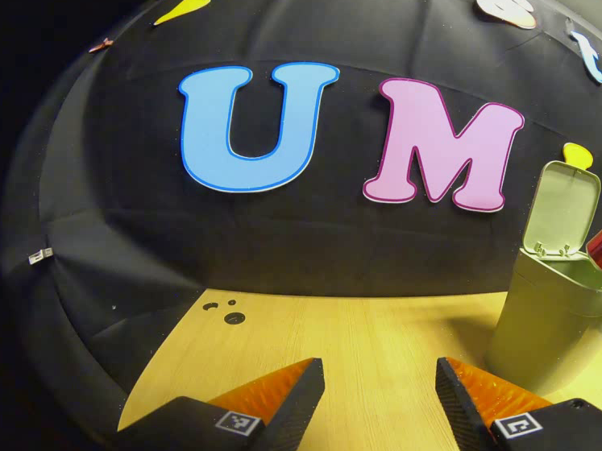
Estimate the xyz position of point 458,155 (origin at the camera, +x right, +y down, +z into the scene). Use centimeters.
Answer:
(31.7, -17.7, 45.1)

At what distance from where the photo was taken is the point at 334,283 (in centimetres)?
61.6

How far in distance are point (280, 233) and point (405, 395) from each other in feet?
1.446

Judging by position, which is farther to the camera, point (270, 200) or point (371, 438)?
point (270, 200)

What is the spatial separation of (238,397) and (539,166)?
76.0cm

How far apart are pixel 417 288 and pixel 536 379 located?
1.323 ft

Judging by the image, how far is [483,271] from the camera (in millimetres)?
558

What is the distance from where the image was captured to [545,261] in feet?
1.021

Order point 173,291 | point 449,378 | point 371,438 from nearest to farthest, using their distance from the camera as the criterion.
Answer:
point 449,378 < point 371,438 < point 173,291

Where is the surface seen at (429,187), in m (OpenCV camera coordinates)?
(0.262, -0.096, 0.482)

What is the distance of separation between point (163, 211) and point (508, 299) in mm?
754

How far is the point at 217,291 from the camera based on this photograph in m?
0.705

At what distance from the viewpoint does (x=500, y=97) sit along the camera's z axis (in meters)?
0.389

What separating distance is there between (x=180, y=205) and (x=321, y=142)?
347 mm

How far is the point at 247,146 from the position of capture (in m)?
0.474

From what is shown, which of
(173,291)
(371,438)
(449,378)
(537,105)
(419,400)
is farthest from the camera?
(173,291)

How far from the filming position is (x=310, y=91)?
16.90 inches

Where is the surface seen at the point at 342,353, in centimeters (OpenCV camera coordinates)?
(6.6, 28.5, 44.5)

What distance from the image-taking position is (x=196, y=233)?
0.586 m

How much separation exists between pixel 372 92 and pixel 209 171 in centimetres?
36.0

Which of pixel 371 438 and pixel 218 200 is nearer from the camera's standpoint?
pixel 371 438

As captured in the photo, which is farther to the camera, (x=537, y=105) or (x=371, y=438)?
(x=537, y=105)

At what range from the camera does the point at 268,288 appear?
2.109 feet
